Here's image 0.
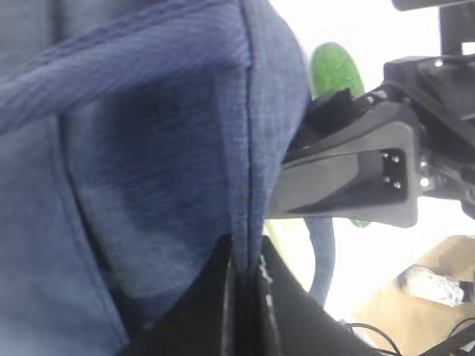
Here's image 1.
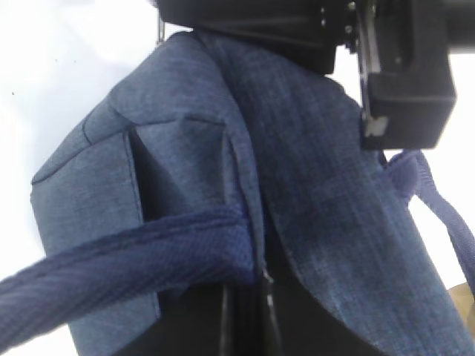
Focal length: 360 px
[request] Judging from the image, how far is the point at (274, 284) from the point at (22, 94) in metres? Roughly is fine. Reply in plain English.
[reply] As the crow flies, the point at (274, 284) to the point at (22, 94) is 0.23 metres.
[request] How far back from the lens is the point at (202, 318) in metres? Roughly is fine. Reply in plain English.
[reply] The camera is separated from the point at (202, 318) by 0.07 metres.
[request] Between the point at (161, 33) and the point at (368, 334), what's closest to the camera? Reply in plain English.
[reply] Measured from the camera, the closer of the point at (161, 33) and the point at (368, 334) is the point at (368, 334).
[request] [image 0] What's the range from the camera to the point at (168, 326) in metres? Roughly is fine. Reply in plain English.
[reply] The range from the camera to the point at (168, 326) is 0.07 metres.
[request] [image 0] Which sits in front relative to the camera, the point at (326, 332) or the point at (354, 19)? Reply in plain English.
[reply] Between the point at (326, 332) and the point at (354, 19), the one that comes first in depth is the point at (326, 332).
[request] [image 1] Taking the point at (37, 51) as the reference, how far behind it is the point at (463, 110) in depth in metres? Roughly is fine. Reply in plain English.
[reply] The depth gap between the point at (37, 51) and the farther point at (463, 110) is 0.14 metres.
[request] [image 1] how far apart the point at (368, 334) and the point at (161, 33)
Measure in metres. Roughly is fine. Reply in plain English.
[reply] Going straight from the point at (368, 334) to the point at (161, 33) covers 0.24 metres.
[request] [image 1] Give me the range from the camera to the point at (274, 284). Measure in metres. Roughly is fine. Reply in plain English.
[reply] The camera is separated from the point at (274, 284) by 0.09 metres.
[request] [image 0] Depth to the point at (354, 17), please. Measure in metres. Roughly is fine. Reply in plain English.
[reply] The scene depth at the point at (354, 17) is 0.40 metres.
